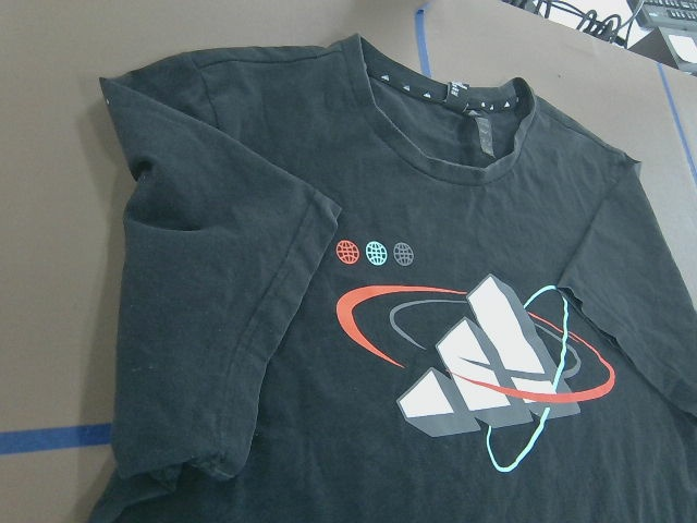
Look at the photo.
Operator: Quick one: the point at (98, 412) nearer the lens than the point at (289, 68)?
Robot: yes
Operator: Which is at less depth: the point at (639, 247) or the point at (151, 409)?
Robot: the point at (151, 409)
Operator: If I'm looking through this camera, how far away is the point at (304, 238)? Roughly is fine. Write numbers in words.
Robot: thirty-three centimetres
Operator: How far is the point at (289, 68) to the point at (639, 247)? Roughly is fine. Write numbers in words.
Robot: thirty-seven centimetres
Operator: Tell me the distance from the viewpoint to the point at (491, 282). Roughly is fine. Write numbers in words.
Robot: forty centimetres
Operator: Could you work out the distance between the point at (98, 412) and the point at (491, 282)? Roughly is fine. Write numbers in words.
Robot: twenty-nine centimetres
Operator: In this picture, how far from the camera is the point at (68, 208)? Roughly is fine. Write numbers in words.
Robot: twenty-eight centimetres
Operator: Tell me how far it is between the point at (151, 409) and the point at (68, 208). Roughly is fine. Write numbers in words.
Robot: twelve centimetres
